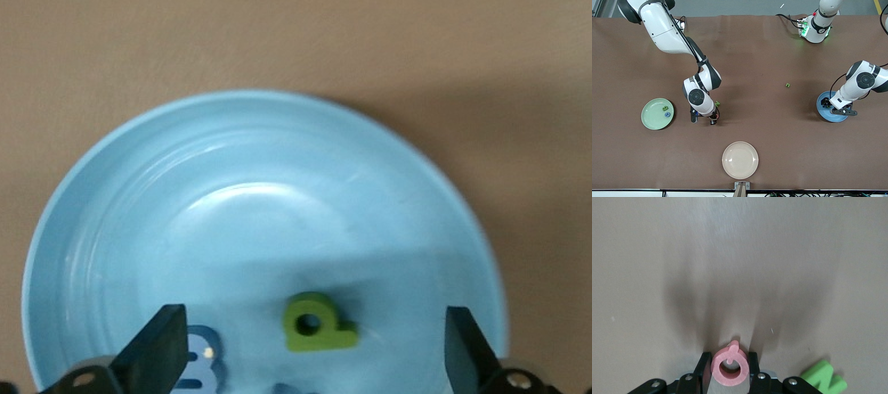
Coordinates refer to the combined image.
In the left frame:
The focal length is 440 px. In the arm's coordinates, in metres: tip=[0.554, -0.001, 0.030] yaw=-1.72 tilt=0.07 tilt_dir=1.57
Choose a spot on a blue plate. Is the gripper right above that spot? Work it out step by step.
Blue plate: pixel (112, 216)
Spot straight below the gripper: (323, 303)
Error right in the image ≈ -0.094 m
Error up in the image ≈ 0.038 m
Image right, in the arm's axes = (cos(yaw), sin(yaw)) = (cos(-1.72), sin(-1.72)) = (-0.149, -0.989)
Image up, in the arm's axes = (-sin(yaw), cos(yaw)) = (0.989, -0.149)
Move = error right × image right + error up × image up = -0.094 × (-0.149, -0.989) + 0.038 × (0.989, -0.149) = (0.052, 0.087) m
Goal = tip + move = (0.554, -0.001) + (0.052, 0.087) = (0.606, 0.086) m
Length of the move = √(0.052² + 0.087²) = 0.101 m
Lined up (within 0.02 m)? 0.101 ≥ 0.02, so no
